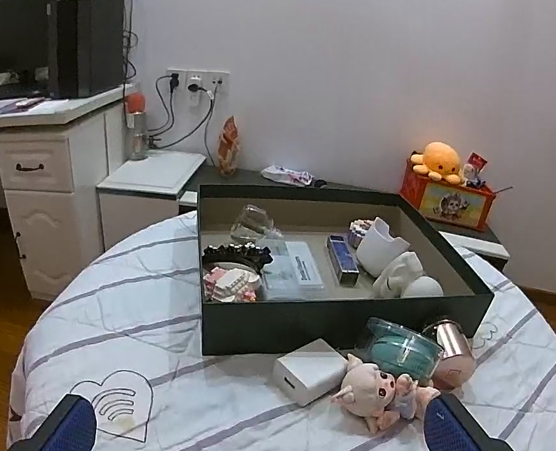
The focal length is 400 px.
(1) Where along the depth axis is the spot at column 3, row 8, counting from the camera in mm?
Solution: 1129 mm
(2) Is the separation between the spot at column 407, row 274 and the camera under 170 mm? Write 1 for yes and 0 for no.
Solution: 0
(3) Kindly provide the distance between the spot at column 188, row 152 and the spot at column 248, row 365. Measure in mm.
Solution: 1358 mm
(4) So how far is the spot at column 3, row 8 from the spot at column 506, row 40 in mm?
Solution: 1945 mm
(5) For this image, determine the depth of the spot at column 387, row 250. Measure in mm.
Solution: 411 mm
